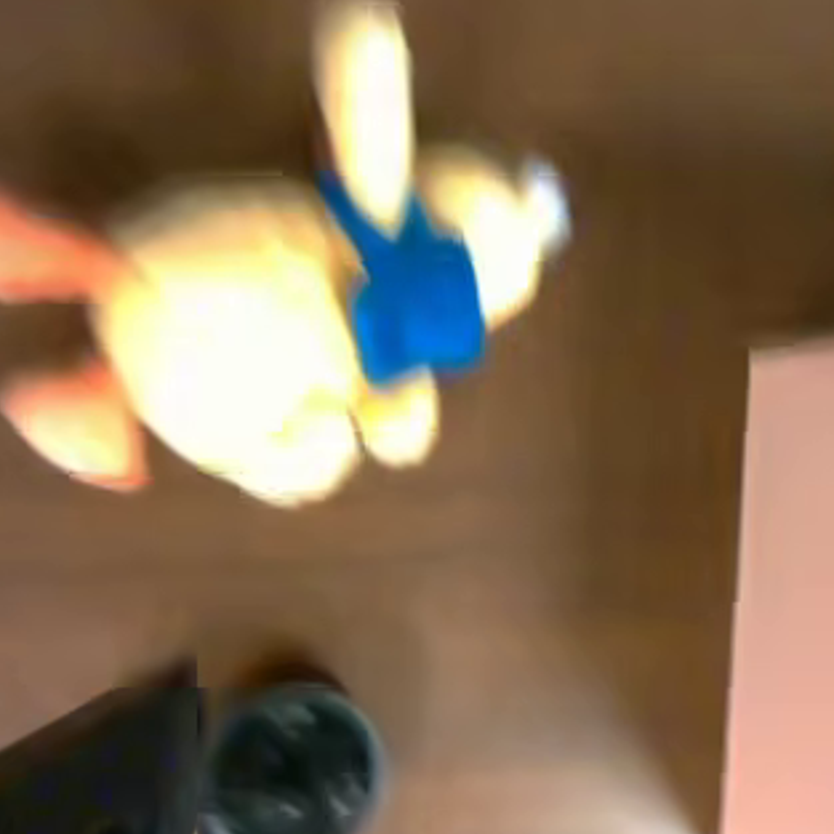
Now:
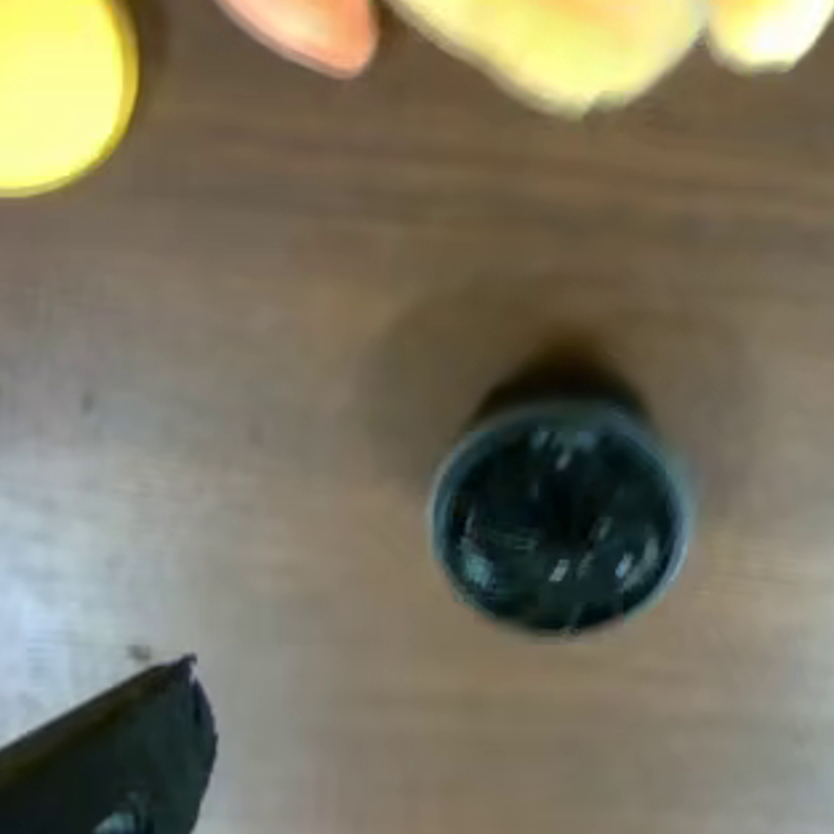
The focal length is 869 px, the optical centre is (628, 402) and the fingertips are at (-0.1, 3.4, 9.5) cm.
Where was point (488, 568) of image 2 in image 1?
[233, 827]
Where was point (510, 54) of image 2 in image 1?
[244, 475]
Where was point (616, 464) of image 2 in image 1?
[327, 728]
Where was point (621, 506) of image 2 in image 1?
[332, 755]
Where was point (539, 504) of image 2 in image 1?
[277, 767]
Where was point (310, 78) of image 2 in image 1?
[97, 492]
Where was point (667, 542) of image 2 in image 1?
[365, 777]
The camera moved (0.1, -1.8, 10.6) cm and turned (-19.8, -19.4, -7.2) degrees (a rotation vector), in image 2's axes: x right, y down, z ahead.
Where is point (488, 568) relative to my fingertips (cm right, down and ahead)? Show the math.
Same point in image 1: (233, 827)
Lens distortion: small
Without the rotation = (233, 827) rotated by (19.8, 19.4, 7.2) degrees = (548, 449)
Parallax in y = 449 - 568 = -119 px
Pixels from centre = 449 - 402 = 47 px
Depth = (focal length × move down - pixels from centre × move ahead) / parallax = (869 × (-1.8) - 47 × 10.6) / (-119) = (-1564.2 - 498.2) / (-119) = -2062.4 / (-119) = 17.3 cm
Right of the camera = (x - centre x) × depth / focal length = (488 - 628) × 17.3 / 869 = -2.8 cm
Down from the camera = (y - centre y) × depth / focal length = (568 - 402) × 17.3 / 869 = 3.3 cm
From the fingertips = (right, down, depth) - fingertips = (-2.8, 3.3, 17.3) - (-0.1, 3.4, 9.5) = (-2.7, -0.1, 7.8) cm
Is that point where the fingertips would close? no
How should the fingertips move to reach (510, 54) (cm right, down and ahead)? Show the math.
Same point in image 1: (244, 475)
Lens distortion: small
Without the rotation = (244, 475) rotated by (19.8, 19.4, 7.2) degrees = (567, 145)
Parallax in y = 145 - 54 = 91 px
Pixels from centre = 145 - 402 = -257 px
Depth = (focal length × move down - pixels from centre × move ahead) / parallax = (869 × (-1.8) - (-257) × 10.6) / 91 = (-1564.2 - (-2724.2)) / 91 = 1160 / 91 = 12.7 cm
Right of the camera = (x - centre x) × depth / focal length = (510 - 628) × 12.7 / 869 = -1.7 cm
Down from the camera = (y - centre y) × depth / focal length = (54 - 402) × 12.7 / 869 = -5.1 cm
From the fingertips = (right, down, depth) - fingertips = (-1.7, -5.1, 12.7) - (-0.1, 3.4, 9.5) = (-1.6, -8.5, 3.2) cm
Is that point where the fingertips would close? no
